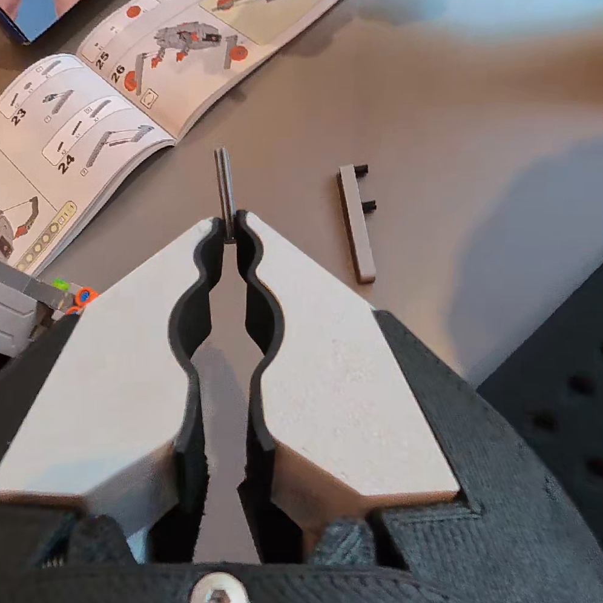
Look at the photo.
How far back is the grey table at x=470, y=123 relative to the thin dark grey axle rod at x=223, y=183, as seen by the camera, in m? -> approximately 0.140m
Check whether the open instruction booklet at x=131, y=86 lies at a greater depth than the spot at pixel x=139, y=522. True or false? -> true
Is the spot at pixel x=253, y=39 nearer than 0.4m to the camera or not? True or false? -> true
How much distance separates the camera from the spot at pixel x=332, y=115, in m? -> approximately 0.301m
